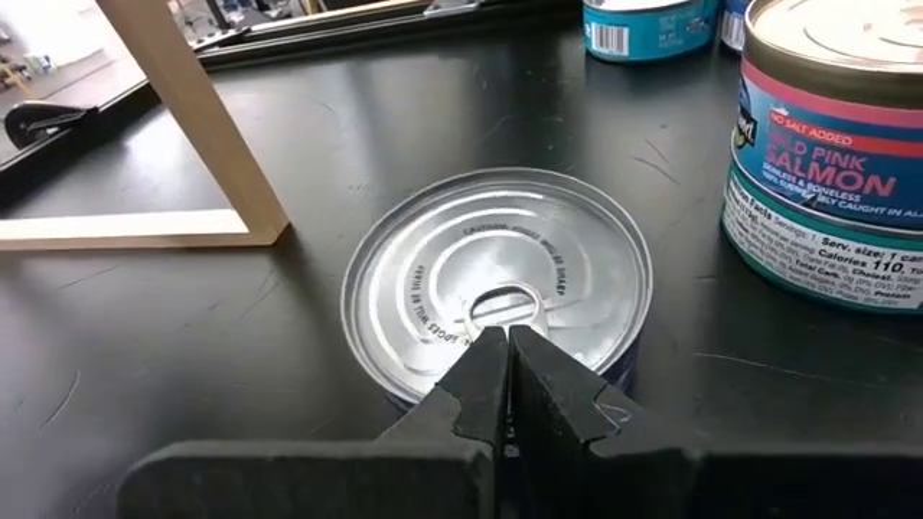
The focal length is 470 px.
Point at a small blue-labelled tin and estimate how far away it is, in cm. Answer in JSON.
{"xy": [636, 29], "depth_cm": 27.9}
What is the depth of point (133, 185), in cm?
30.2
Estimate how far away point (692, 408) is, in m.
0.12
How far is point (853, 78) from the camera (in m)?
0.11
